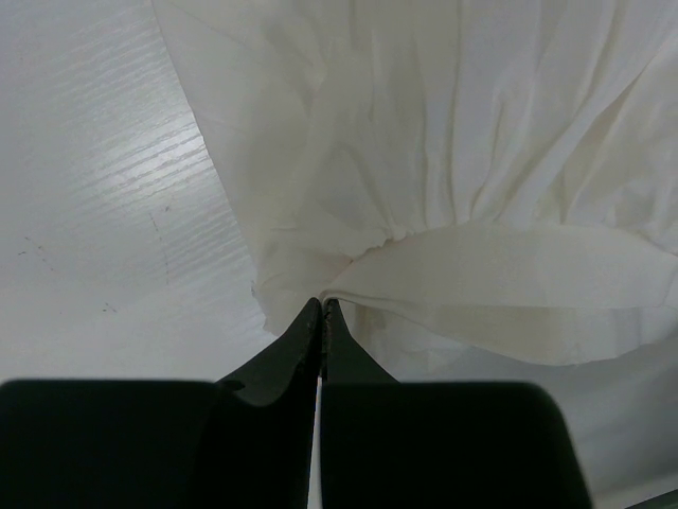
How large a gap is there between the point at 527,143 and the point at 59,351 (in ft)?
0.81

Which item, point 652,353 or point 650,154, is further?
point 652,353

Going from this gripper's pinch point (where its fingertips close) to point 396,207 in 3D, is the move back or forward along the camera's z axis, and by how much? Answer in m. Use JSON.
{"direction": "forward", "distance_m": 0.045}

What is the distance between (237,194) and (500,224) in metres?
0.13

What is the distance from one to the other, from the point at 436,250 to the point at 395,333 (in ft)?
0.16

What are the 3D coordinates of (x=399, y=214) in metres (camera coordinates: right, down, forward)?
(0.029, -0.021, 0.197)

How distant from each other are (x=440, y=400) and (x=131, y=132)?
17.9cm

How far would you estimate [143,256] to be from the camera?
19.2 cm

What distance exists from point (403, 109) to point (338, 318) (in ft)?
0.34

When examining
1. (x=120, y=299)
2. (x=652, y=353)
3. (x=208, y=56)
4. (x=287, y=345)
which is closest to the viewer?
(x=287, y=345)

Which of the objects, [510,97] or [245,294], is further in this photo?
[245,294]

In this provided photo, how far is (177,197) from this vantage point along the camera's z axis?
0.18m

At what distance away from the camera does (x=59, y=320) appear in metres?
0.20

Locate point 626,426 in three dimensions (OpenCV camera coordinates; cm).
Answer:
(18.4, 10.7, 26.3)

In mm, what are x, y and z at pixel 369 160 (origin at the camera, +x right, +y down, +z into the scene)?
(13, -43, 183)

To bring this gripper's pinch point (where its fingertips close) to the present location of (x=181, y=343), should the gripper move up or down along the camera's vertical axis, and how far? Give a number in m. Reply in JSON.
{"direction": "down", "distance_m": 0.026}

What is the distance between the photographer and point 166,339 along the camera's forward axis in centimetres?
20.9

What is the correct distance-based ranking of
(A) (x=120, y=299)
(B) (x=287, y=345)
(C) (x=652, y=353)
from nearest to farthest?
(B) (x=287, y=345)
(A) (x=120, y=299)
(C) (x=652, y=353)

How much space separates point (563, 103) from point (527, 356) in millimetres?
135

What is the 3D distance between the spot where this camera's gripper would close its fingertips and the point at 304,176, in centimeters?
6.4

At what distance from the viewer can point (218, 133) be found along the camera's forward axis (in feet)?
0.57

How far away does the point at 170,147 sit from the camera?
0.17 m

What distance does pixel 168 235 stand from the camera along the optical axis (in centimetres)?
18.9

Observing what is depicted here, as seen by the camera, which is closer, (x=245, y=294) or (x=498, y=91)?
(x=498, y=91)

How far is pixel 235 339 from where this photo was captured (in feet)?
0.70

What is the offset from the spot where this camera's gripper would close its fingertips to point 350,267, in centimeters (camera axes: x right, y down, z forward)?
(1.1, -1.2, 5.4)

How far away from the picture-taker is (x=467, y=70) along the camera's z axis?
17.5cm
